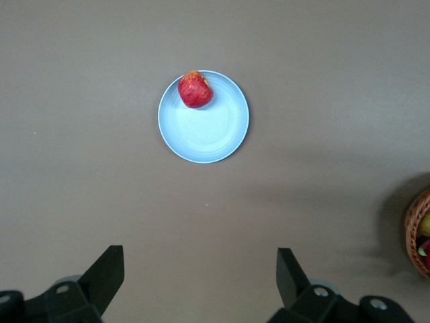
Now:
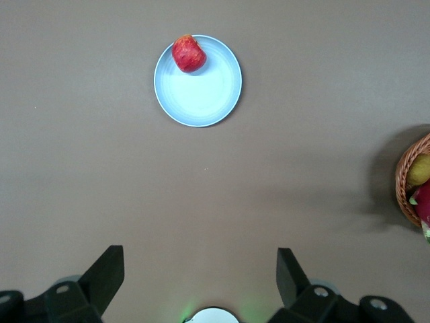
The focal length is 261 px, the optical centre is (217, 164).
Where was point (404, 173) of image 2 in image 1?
[416, 224]
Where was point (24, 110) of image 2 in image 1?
[23, 136]
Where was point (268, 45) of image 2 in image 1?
[277, 83]
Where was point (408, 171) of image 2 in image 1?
[420, 223]
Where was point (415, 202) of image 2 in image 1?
[424, 253]
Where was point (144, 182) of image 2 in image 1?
[143, 215]
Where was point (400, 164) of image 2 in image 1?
[411, 213]
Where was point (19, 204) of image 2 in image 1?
[12, 231]
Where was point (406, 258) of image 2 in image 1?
[415, 308]
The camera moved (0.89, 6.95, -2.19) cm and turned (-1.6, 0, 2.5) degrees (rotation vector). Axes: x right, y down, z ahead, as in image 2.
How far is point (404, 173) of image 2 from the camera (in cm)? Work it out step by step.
Same point in image 1: (416, 224)
Lens distortion: small
With the camera's turn undone = (416, 224) rotated by (1.6, 0, -2.5) degrees = (417, 208)
Shift in y = 208 - 173 = 35 px
Pixels from centre = 208 - 164 = 44 px
Depth = (focal length × move down - pixels from centre × move ahead) / shift = (261 × 6.95 - 44 × (-2.19)) / 35 = (1813.95 - (-96.36)) / 35 = 1910.31 / 35 = 54.6 cm
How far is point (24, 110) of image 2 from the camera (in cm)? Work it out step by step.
Same point in image 1: (23, 136)
Lens distortion: small
With the camera's turn undone = (23, 136) rotated by (1.6, 0, -2.5) degrees = (21, 137)
Shift in y = 137 - 110 = 27 px
Pixels from centre = 137 - 164 = -27 px
Depth = (focal length × move down - pixels from centre × move ahead) / shift = (261 × 6.95 - (-27) × (-2.19)) / 27 = (1813.95 - 59.13) / 27 = 1754.82 / 27 = 65.0 cm
